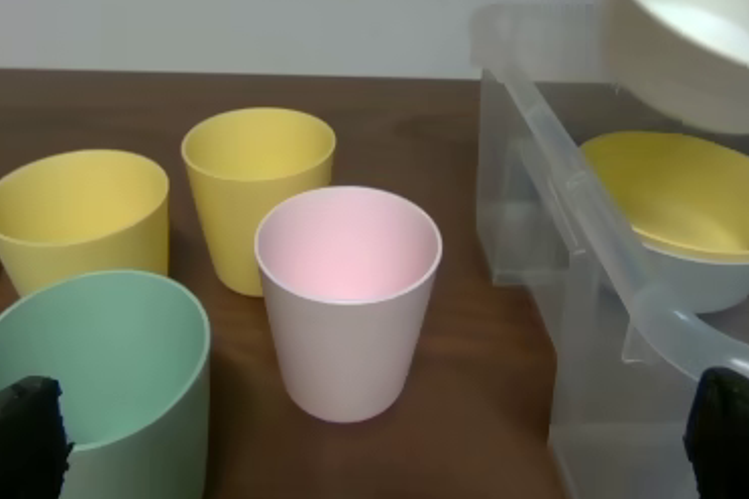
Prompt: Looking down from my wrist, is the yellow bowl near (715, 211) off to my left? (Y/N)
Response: N

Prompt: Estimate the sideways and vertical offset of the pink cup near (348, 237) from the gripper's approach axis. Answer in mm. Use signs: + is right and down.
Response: -7, 87

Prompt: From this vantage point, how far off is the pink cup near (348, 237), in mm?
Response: 303

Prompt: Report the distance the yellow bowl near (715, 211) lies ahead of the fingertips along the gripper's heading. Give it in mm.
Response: 258

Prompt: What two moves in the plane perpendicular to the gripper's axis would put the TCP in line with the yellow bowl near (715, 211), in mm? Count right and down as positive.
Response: 203, 111

